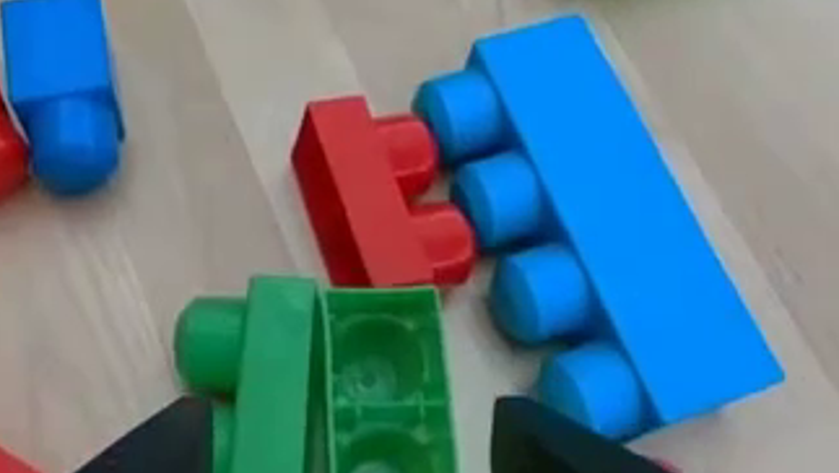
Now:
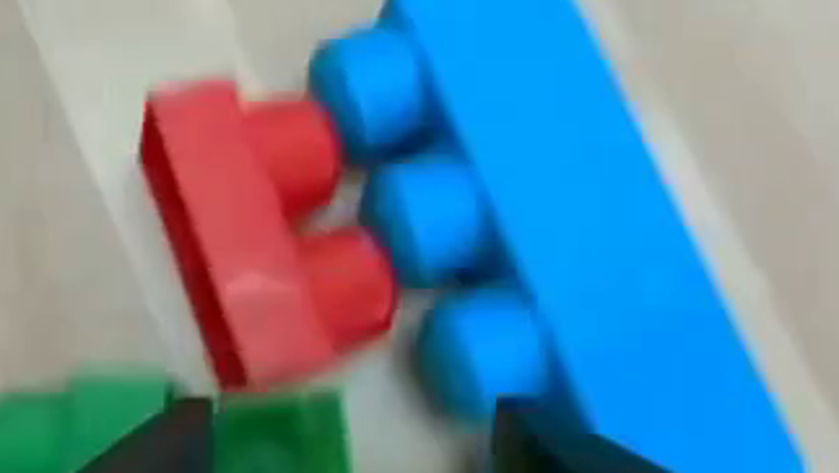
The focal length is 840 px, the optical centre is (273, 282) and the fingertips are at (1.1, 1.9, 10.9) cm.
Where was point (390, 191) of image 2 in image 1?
[472, 182]
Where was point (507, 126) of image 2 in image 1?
[558, 139]
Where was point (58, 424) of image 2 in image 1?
[239, 317]
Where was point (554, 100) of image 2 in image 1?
[592, 123]
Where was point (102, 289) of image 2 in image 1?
[259, 244]
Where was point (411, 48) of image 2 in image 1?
[490, 87]
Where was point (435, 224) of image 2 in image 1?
[505, 205]
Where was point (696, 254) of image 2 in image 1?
[700, 234]
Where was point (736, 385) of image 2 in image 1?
[731, 322]
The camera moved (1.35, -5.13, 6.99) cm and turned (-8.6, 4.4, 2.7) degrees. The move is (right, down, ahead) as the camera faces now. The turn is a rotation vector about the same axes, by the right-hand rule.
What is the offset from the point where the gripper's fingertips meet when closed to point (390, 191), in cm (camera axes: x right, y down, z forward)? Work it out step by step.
Same point in image 1: (472, 182)
Lens distortion: small
Without the rotation = (472, 182) rotated by (8.6, -4.4, -2.7) degrees = (402, 45)
Parallax in y = 45 - 191 = -146 px
Pixels from centre = 45 - 282 = -237 px
Depth = (focal length * move down - pixels from centre * move ahead) / parallax = (840 * (-5.13) - (-237) * 6.99) / (-146) = (-4309.2 - (-1656.63)) / (-146) = -2652.57 / (-146) = 18.2 cm
Right of the camera = (x - centre x) * depth / focal length = (390 - 273) * 18.2 / 840 = 2.5 cm
Down from the camera = (y - centre y) * depth / focal length = (191 - 282) * 18.2 / 840 = -2.0 cm
From the fingertips = (right, down, depth) - fingertips = (2.5, -2.0, 18.2) - (1.1, 1.9, 10.9) = (1.4, -3.9, 7.3) cm
Between the fingers? no
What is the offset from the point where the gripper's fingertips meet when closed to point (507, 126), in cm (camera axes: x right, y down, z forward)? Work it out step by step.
Same point in image 1: (558, 139)
Lens distortion: small
Without the rotation = (558, 139) rotated by (8.6, -4.4, -2.7) degrees = (487, -2)
Parallax in y = -2 - 126 = -128 px
Pixels from centre = -2 - 282 = -284 px
Depth = (focal length * move down - pixels from centre * move ahead) / parallax = (840 * (-5.13) - (-284) * 6.99) / (-128) = (-4309.2 - (-1985.16)) / (-128) = -2324.04 / (-128) = 18.2 cm
Right of the camera = (x - centre x) * depth / focal length = (507 - 273) * 18.2 / 840 = 5.1 cm
Down from the camera = (y - centre y) * depth / focal length = (126 - 282) * 18.2 / 840 = -3.4 cm
From the fingertips = (right, down, depth) - fingertips = (5.1, -3.4, 18.2) - (1.1, 1.9, 10.9) = (4.0, -5.3, 7.3) cm
Between the fingers? no
